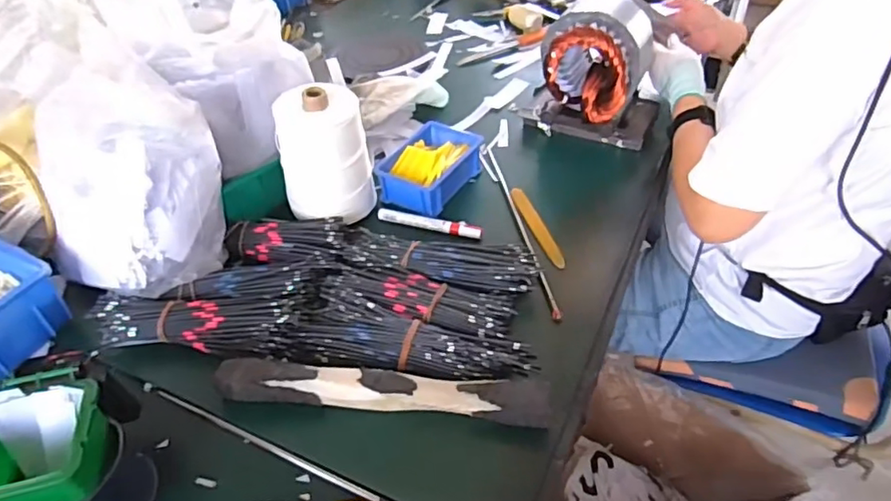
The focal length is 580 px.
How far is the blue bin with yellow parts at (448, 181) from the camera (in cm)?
80.8
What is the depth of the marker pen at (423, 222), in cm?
75.3
